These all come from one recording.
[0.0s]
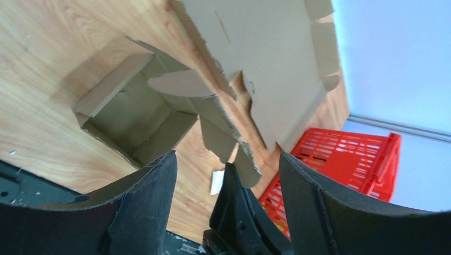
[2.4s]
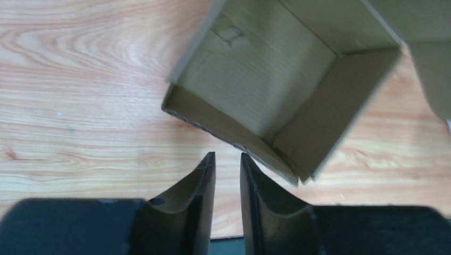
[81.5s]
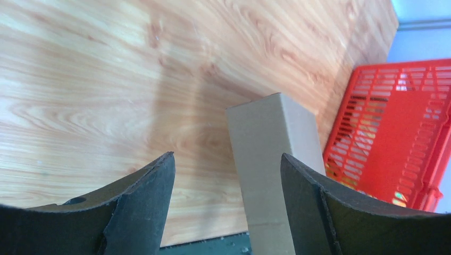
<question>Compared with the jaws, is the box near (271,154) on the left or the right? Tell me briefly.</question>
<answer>Looks like right.</answer>
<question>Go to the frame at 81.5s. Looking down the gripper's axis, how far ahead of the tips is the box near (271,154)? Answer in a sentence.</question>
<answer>That'd be 44 mm.</answer>
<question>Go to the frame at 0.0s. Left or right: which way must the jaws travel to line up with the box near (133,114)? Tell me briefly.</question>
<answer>Going by the photo, left.</answer>
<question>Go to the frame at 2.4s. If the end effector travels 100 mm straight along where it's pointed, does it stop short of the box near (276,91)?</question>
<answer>nope</answer>
